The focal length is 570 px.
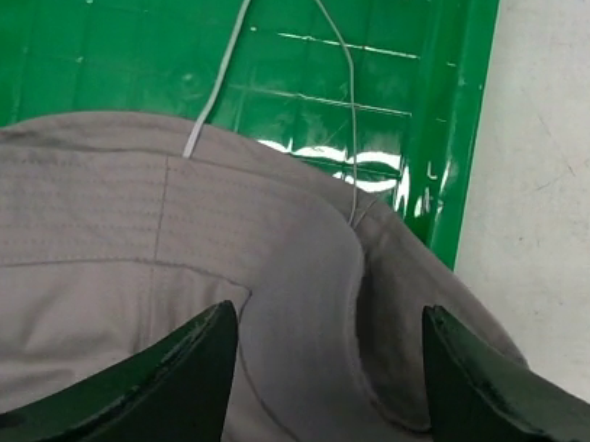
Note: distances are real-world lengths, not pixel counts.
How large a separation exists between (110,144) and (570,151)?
211 millimetres

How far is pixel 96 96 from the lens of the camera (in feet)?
0.90

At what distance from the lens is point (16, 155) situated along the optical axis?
25.0cm

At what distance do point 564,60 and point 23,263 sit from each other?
256mm

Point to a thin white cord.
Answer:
[321, 6]

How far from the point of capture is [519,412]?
2.95 inches

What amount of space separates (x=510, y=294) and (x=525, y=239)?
0.03 meters

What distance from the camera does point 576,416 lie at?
0.07m

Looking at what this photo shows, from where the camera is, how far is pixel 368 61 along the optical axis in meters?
0.27

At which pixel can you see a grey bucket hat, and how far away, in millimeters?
[152, 258], 255 millimeters

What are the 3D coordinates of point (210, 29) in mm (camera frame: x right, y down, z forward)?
(-38, -88, 272)

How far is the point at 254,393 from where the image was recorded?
0.18 metres

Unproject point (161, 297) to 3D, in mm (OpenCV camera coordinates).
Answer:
(-57, 34, 252)

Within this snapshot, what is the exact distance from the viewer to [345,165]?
0.26 metres

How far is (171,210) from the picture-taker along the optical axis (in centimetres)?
25.8

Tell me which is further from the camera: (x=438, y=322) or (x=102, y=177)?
(x=102, y=177)

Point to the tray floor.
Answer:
(441,39)

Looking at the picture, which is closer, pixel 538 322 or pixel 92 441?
pixel 92 441

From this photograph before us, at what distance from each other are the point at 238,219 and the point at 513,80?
0.14 m

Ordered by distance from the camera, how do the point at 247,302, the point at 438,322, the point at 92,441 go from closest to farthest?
the point at 92,441 → the point at 438,322 → the point at 247,302
